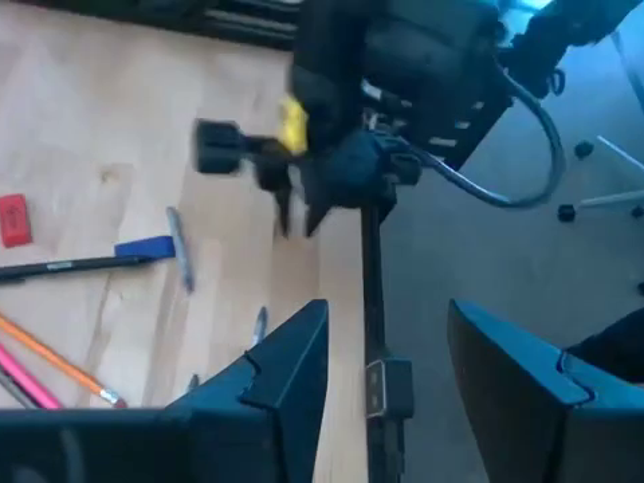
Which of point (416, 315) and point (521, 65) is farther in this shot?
point (416, 315)

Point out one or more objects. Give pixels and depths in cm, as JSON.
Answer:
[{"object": "loose black pen", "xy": [46, 270], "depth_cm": 37.7}]

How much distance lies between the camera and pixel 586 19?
19.90 inches

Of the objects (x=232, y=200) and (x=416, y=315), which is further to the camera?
(x=416, y=315)

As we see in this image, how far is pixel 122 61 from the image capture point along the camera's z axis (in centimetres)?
51.1

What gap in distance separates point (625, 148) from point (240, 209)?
6.834ft

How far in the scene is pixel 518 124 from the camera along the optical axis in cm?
182.1

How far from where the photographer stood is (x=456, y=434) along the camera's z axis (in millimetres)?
1179

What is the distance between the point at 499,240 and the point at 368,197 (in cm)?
135.3

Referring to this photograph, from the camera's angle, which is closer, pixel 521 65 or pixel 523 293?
pixel 521 65

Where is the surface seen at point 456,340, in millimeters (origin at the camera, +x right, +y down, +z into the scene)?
(31, 22, 96)

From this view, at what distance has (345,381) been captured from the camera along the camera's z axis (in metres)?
0.384

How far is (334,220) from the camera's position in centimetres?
46.1

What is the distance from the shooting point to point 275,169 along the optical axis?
0.331 metres

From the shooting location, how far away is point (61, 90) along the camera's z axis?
47.7cm

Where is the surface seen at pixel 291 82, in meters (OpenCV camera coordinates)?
(-0.020, -0.109, 0.300)

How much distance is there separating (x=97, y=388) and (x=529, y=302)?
1.384 m

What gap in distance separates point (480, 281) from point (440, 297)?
0.169 metres
